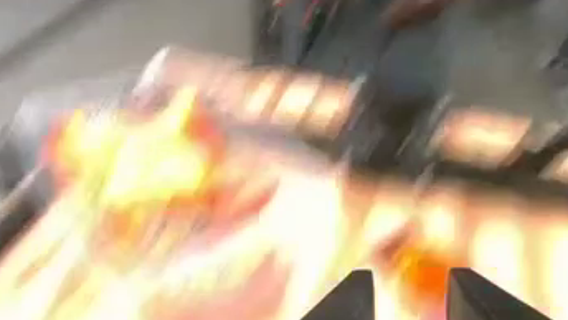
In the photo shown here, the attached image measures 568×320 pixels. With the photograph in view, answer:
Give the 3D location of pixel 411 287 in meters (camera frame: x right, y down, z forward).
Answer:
(0.139, 0.139, 0.560)

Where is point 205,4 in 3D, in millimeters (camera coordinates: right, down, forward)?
(-434, -892, 3258)

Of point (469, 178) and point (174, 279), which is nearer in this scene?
point (174, 279)

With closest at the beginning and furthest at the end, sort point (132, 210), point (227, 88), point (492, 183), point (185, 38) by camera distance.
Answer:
point (132, 210) → point (492, 183) → point (227, 88) → point (185, 38)

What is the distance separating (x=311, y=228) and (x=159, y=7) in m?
2.79

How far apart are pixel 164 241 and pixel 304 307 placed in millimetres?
155

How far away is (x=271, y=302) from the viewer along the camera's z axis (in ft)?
1.80

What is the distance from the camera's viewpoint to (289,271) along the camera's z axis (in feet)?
1.92

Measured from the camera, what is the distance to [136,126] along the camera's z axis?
55.0 centimetres

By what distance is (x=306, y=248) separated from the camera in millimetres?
614

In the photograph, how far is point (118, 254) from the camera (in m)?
0.56

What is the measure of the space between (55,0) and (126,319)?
302.5 centimetres

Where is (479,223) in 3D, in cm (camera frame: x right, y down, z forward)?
(25.0, 8.1, 65.3)

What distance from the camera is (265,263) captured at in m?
0.59

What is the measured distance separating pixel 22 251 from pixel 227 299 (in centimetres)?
23.1

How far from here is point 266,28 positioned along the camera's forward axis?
2.66 m

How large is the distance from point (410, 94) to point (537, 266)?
10.06 inches

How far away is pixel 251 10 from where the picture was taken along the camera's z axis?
10.505ft

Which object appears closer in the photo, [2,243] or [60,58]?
[2,243]

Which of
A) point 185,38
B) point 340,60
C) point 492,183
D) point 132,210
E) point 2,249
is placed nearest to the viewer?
point 132,210

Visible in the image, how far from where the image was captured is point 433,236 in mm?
632

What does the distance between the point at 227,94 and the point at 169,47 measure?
6.763 feet

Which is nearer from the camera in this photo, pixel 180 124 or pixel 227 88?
pixel 180 124
